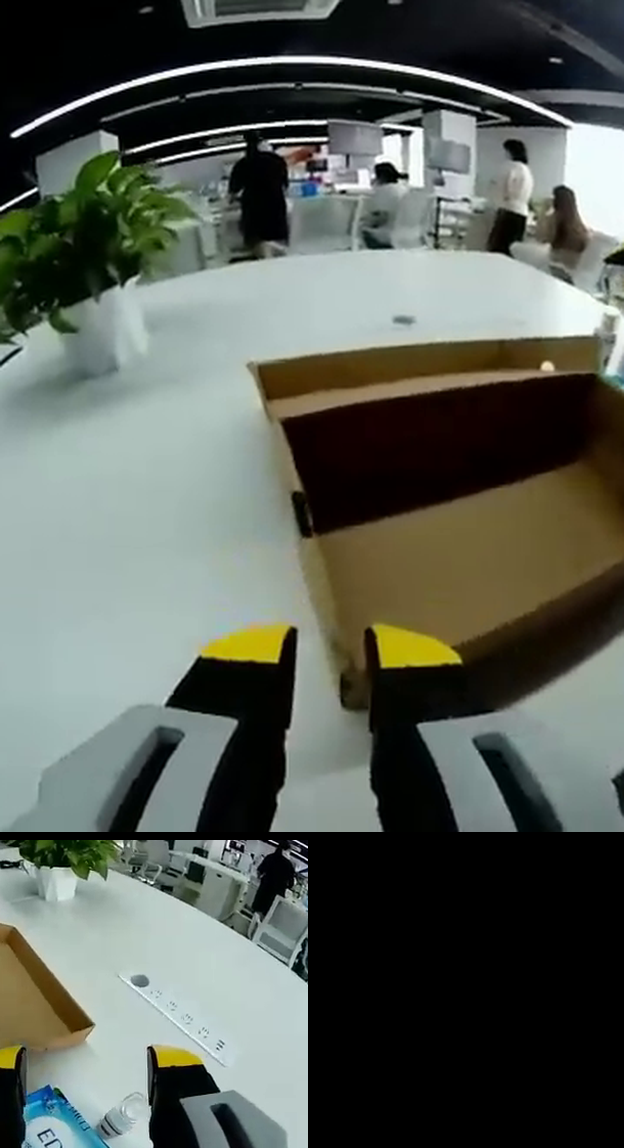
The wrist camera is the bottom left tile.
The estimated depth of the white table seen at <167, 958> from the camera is 0.55 m.
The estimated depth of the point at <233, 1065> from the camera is 0.38 m.
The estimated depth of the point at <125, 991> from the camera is 0.43 m.
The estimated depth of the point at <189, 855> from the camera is 3.04 m.
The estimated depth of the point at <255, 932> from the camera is 1.83 m.
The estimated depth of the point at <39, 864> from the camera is 0.49 m.
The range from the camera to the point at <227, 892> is 2.64 m.
